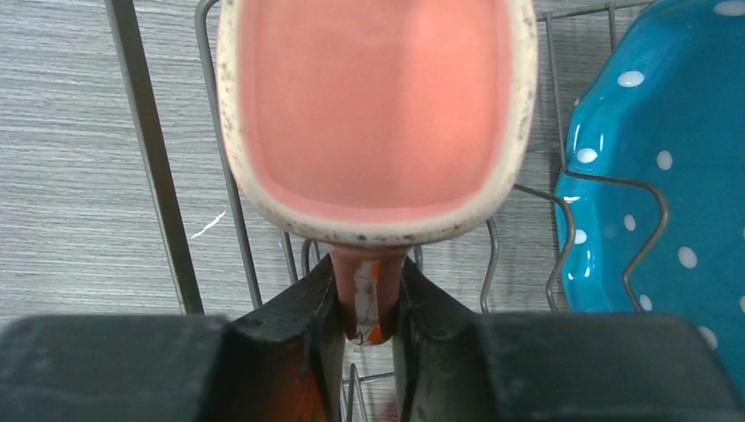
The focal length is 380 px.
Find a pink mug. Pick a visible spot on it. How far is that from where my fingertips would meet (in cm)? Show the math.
Where the fingertips would meet: at (366, 255), depth: about 14.9 cm
Pink mug: at (376, 90), depth: about 7.7 cm
Ahead = object depth - fingertip depth = 7.7 - 14.9 = -7.2 cm
Right of the fingertips: about 0.3 cm
Down from the fingertips: about -4.2 cm
Distance = sqrt(ahead^2 + right^2 + down^2) = sqrt((-7.2)^2 + 0.3^2 + (-4.2)^2) = 8.3 cm
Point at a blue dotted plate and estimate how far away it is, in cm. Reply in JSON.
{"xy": [658, 114], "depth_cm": 13.8}
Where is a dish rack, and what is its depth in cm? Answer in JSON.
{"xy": [122, 17], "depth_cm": 19.9}
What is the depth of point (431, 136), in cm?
7.8
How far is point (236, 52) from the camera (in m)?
0.074
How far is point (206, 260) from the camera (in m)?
0.220
